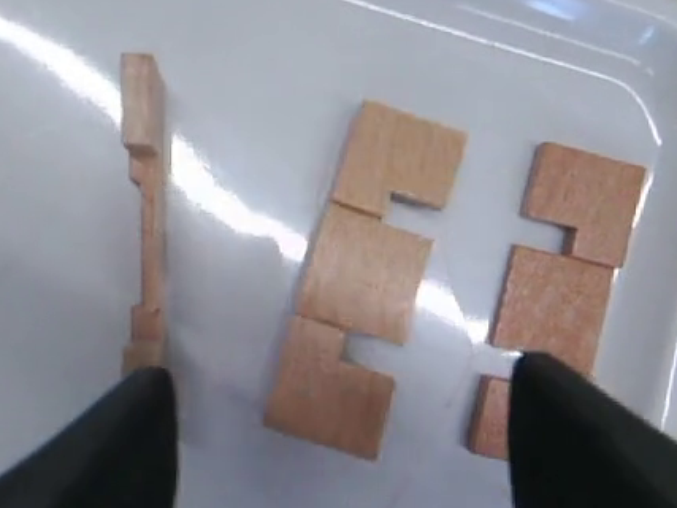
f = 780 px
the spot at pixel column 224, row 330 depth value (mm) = 184
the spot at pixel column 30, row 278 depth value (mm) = 176
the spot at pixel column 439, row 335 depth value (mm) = 191
